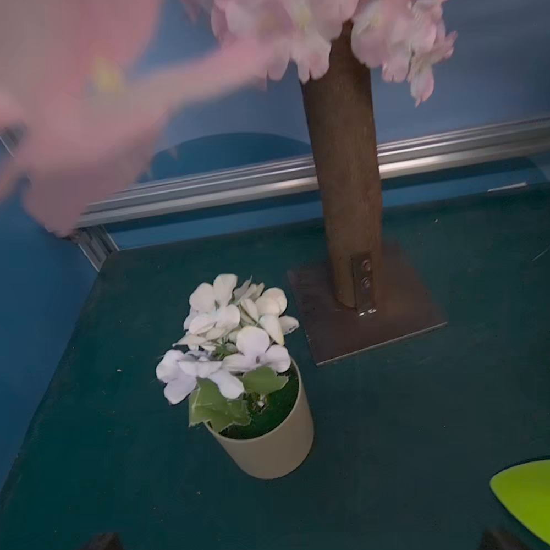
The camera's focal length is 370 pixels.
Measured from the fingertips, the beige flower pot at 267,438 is 17.1cm away.
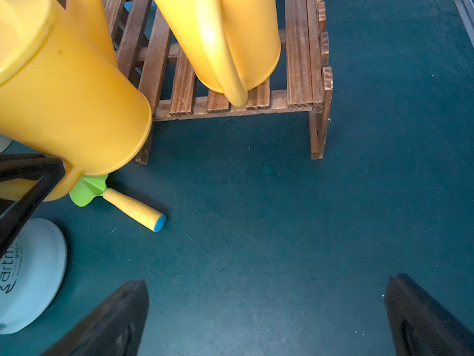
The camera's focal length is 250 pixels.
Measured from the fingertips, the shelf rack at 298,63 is 20.5cm away.
